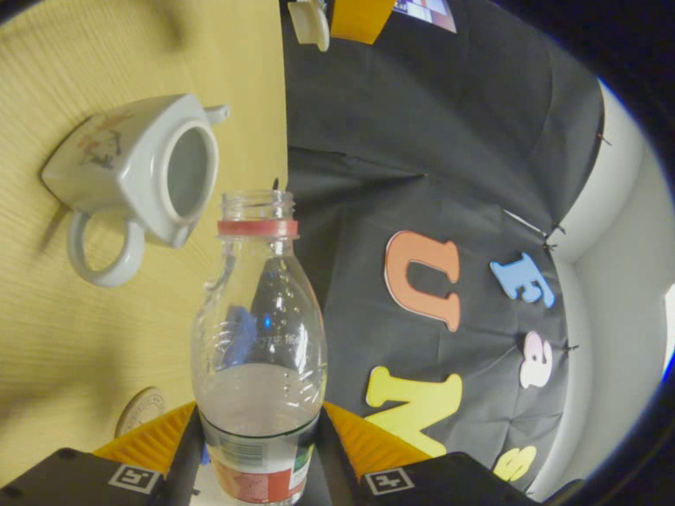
Query: Distance from the spot at pixel 491,243 to the spot at pixel 405,408? Measure in cm.
Result: 83.2 cm
Query: Let me know the depth of the spot at pixel 491,243. Measure in cm.
Result: 106.4 cm
Query: quick check: the spot at pixel 405,408 or the spot at pixel 84,372 closer to cam?
Result: the spot at pixel 84,372
Query: Please tell me the depth of the spot at pixel 74,289 as seen from the camera. Measure in cm.
Result: 12.7 cm
Query: Depth to the spot at pixel 292,157, please. Measure in cm.
Result: 101.0 cm
Query: Please tell me the depth of the spot at pixel 50,252 as seen from the camera. Measure in cm.
Result: 10.1 cm
Query: Estimate the camera's range to the spot at pixel 138,462. Measure in cm.
Result: 4.7 cm
